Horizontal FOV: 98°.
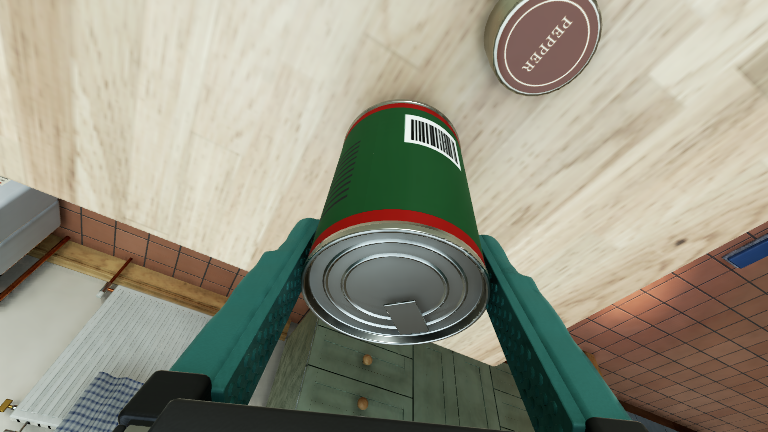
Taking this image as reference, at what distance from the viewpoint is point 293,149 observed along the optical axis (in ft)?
0.887

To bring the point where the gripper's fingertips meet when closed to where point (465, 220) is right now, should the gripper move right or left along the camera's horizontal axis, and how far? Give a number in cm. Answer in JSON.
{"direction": "right", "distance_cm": 2.6}

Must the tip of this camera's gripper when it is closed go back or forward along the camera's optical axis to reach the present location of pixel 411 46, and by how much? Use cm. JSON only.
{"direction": "forward", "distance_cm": 4.8}

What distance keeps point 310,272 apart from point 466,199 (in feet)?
0.239

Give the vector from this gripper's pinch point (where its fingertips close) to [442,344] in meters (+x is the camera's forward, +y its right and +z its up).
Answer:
(0.280, 0.072, -0.159)

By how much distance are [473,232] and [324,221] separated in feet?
0.194

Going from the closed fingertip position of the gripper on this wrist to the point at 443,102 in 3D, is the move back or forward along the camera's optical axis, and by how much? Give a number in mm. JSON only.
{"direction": "forward", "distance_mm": 70}

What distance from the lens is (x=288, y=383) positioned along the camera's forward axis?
5.022ft

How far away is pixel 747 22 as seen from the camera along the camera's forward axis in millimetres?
196

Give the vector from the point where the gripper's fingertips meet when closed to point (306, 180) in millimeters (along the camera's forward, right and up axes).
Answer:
(122, -73, 43)

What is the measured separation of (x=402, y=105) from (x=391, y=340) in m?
0.124

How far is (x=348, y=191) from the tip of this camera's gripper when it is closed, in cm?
4.4

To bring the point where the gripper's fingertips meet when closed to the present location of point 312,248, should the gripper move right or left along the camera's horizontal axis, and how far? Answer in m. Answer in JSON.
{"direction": "left", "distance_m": 0.034}

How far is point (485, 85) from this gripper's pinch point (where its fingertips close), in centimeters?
13.4

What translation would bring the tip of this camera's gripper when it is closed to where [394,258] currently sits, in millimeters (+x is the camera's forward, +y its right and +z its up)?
(-43, -2, -3)

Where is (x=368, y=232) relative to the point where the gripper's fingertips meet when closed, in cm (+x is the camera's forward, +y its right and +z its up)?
(-5.6, -1.1, 0.7)

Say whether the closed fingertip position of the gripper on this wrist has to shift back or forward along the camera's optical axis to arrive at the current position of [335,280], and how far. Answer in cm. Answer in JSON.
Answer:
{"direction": "back", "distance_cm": 3.2}

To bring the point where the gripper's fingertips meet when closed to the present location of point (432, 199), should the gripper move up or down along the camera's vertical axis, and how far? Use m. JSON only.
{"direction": "up", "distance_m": 0.019}

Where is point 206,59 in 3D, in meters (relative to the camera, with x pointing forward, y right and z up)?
(0.229, -0.121, 0.107)

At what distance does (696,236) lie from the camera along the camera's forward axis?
0.987 ft
